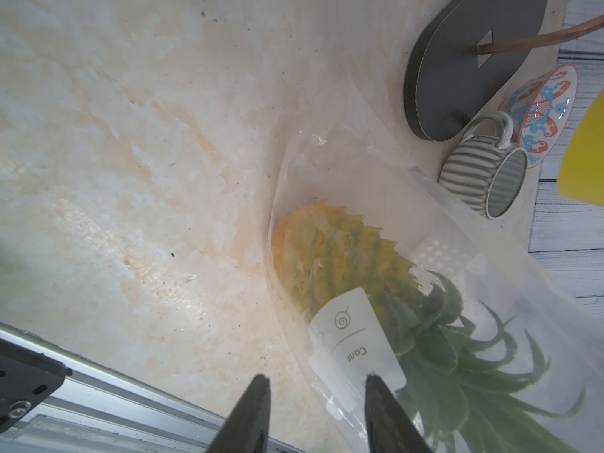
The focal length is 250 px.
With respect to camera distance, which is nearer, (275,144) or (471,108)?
(275,144)

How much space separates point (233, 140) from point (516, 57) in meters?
0.371

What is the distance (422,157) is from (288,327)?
0.913ft

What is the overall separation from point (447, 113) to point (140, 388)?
45.6cm

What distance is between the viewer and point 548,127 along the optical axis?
337 millimetres

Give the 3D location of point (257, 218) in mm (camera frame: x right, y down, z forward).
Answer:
(-45, -7, 261)

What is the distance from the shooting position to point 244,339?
0.314m

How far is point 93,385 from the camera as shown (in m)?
0.247

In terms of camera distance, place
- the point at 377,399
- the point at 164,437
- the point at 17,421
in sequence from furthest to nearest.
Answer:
the point at 164,437 > the point at 17,421 > the point at 377,399

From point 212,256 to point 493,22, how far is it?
15.22 inches

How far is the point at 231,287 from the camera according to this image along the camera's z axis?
278mm

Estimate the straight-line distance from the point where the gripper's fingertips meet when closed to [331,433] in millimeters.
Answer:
561

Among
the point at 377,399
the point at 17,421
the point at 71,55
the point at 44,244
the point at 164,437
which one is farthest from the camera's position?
the point at 164,437

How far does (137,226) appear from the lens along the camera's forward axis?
21.4cm

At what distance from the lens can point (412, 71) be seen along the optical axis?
270 mm

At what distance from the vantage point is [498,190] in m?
0.327

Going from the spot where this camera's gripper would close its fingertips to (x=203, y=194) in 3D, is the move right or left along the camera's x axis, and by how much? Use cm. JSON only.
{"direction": "left", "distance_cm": 9.0}

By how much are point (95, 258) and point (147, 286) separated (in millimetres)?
47

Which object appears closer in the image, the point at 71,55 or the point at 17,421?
the point at 71,55

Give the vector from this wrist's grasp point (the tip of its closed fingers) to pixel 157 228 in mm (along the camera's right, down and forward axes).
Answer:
(-127, -52, 129)

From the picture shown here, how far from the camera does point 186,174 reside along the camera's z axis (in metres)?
0.217

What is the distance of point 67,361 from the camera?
225 mm

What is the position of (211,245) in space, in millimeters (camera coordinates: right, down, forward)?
(-88, 19, 250)

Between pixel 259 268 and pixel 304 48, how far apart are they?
0.670 ft

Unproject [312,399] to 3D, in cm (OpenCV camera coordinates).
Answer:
(1.9, 28.8, 43.8)

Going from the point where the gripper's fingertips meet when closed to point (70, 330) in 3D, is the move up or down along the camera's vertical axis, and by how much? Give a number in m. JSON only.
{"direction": "down", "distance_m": 0.029}

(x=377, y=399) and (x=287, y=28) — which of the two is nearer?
(x=377, y=399)
